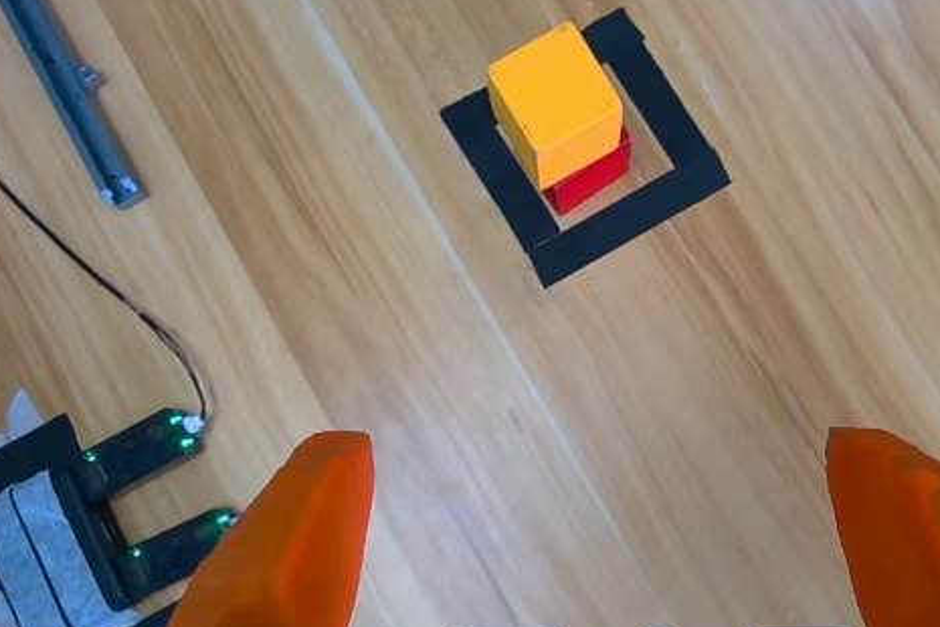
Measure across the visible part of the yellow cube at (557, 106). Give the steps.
Real size ≈ 5.1 cm
Endpoints: (522, 45), (589, 162)
Apparent size = √((589 − 522)² + (162 − 45)²) = 135 px
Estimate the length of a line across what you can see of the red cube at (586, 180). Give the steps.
Real size ≈ 4.4 cm
Endpoints: (554, 206), (632, 145)
Apparent size = √((632 − 554)² + (206 − 145)²) = 99 px
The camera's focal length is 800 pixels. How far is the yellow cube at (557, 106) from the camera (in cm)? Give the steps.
Distance = focal length × real size / apparent size = 800 × 5.1 / 135 = 30.2 cm
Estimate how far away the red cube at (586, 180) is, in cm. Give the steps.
Distance = focal length × real size / apparent size = 800 × 4.4 / 99 = 35.6 cm
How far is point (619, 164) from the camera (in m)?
0.360
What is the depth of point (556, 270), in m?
0.376
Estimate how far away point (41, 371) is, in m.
0.378
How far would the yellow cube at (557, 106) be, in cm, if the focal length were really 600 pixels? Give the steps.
Distance = focal length × real size / apparent size = 600 × 5.1 / 135 = 22.7 cm
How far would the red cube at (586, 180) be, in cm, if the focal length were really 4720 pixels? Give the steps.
Distance = focal length × real size / apparent size = 4720 × 4.4 / 99 = 209.8 cm
